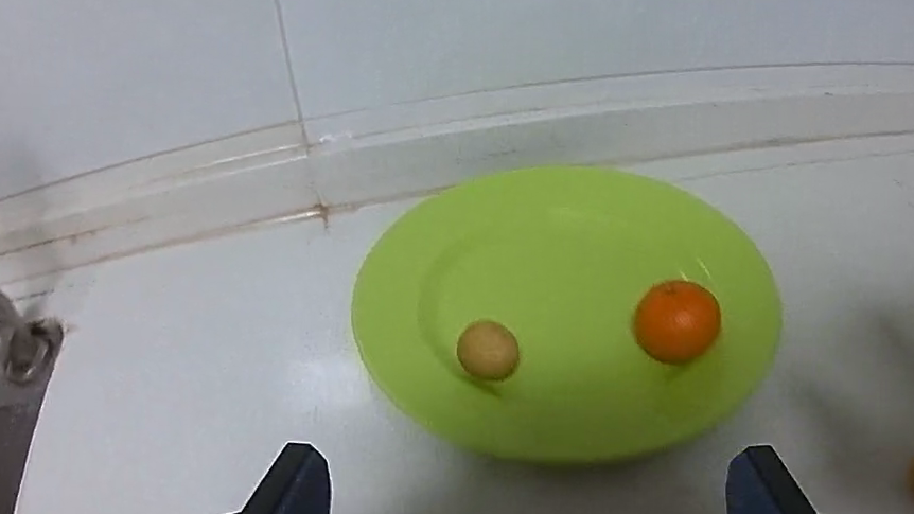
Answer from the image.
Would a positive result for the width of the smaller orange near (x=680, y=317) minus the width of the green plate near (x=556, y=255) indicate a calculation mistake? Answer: yes
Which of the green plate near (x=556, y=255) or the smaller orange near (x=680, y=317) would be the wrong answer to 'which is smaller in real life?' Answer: the green plate
